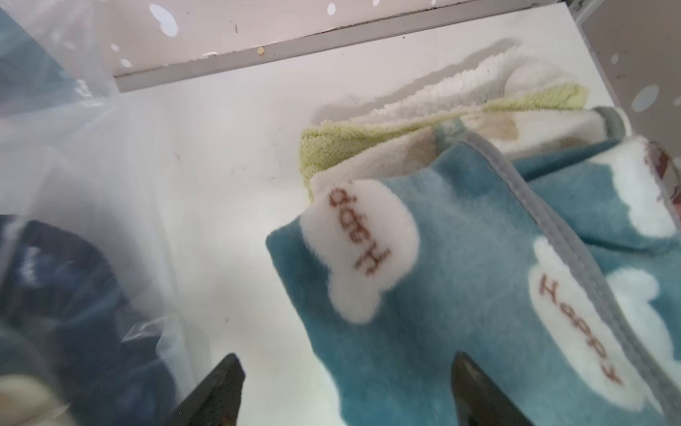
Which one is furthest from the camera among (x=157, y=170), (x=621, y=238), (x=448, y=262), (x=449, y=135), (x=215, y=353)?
(x=157, y=170)

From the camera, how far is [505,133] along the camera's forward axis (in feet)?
0.624

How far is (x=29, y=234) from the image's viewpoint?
0.636 feet

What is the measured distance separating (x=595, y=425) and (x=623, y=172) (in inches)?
4.71

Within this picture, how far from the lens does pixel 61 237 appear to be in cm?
20.2

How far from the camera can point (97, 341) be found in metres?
0.192

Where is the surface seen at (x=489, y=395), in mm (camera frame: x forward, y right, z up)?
(74, 39, -45)

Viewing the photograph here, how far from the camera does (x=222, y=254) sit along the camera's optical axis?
23.3cm

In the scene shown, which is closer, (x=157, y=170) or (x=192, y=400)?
(x=192, y=400)

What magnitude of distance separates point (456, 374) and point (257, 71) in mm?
281

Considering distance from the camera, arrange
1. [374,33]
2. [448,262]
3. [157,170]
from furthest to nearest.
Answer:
[374,33] → [157,170] → [448,262]

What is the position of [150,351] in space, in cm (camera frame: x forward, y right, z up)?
(20.4, -13.7, -9.3)

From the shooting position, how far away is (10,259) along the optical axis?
18.5cm

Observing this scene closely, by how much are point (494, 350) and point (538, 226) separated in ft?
0.211

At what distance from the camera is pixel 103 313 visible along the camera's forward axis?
19.9 cm

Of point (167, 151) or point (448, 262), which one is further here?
point (167, 151)

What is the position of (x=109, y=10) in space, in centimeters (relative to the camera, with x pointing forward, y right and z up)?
(24.6, -20.5, 16.8)

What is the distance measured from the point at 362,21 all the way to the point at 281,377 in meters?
0.340

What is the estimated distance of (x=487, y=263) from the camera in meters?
0.127

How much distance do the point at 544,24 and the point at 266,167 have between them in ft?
1.064

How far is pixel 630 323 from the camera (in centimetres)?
13.2

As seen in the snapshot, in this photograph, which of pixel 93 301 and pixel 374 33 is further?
pixel 374 33

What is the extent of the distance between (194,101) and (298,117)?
100 mm
